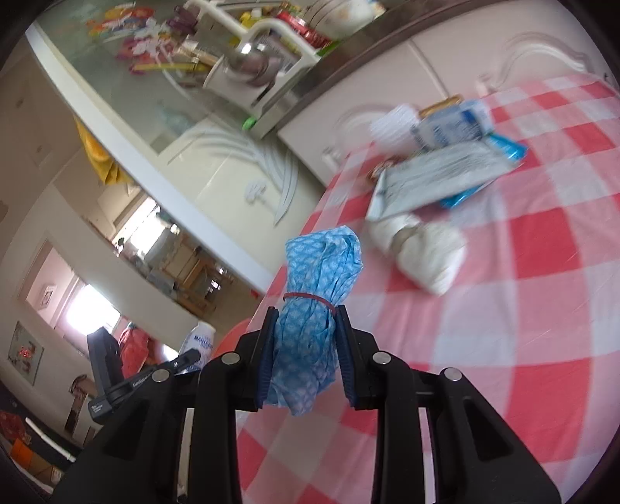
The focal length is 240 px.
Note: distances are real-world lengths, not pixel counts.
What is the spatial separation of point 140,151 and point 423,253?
595mm

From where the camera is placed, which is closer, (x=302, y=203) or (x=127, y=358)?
(x=302, y=203)

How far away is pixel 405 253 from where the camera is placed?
169mm

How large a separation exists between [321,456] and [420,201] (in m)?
0.214

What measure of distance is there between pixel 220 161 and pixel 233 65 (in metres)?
0.262

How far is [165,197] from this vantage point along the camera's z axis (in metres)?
0.431

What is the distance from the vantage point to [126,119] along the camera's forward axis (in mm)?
391

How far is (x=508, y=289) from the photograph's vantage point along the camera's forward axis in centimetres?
11.0

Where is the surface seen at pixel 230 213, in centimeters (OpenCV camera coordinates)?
(-18.8, -9.8, 56.4)

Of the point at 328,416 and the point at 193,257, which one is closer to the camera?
the point at 328,416

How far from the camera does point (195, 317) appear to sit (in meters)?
2.225

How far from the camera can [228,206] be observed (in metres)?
0.563

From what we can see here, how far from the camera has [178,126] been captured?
0.487m

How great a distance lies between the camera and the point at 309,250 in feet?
0.418

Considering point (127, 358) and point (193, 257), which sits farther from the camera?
point (127, 358)

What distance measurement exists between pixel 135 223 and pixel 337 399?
556.8 centimetres

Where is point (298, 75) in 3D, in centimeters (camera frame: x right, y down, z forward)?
(-1.7, -36.1, 38.4)

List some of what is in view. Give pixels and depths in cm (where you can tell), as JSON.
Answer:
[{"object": "dish rack", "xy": [255, 66], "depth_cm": 35.8}, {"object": "flat grey wrapper", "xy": [437, 178], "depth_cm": 17.2}, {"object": "small blue-white bottle", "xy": [453, 126], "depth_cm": 18.3}, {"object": "red-and-white checked tablecloth", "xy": [522, 310]}, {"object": "crumpled white wad", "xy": [426, 248], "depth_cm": 15.0}]
